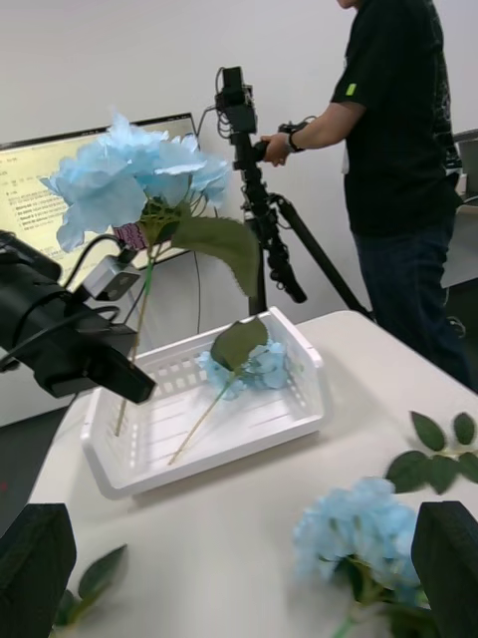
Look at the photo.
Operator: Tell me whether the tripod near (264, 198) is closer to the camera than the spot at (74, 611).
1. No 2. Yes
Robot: 1
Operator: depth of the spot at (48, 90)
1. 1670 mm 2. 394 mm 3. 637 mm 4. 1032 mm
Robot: 1
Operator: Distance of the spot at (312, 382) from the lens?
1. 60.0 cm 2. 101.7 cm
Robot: 1
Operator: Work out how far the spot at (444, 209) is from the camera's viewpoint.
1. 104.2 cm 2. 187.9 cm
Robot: 1
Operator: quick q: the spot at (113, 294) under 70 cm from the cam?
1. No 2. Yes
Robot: 2
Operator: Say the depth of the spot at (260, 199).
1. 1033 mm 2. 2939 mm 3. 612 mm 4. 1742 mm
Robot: 1
